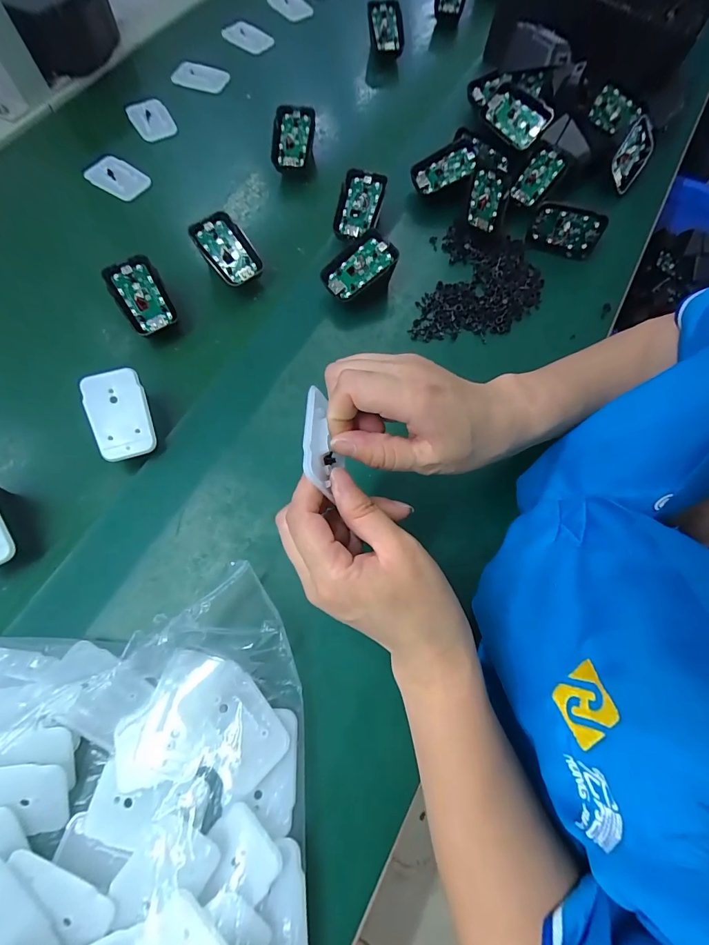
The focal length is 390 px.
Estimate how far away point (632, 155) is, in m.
0.444
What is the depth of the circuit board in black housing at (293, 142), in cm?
43.2
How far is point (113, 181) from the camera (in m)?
0.433
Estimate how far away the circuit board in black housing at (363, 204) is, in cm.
39.0
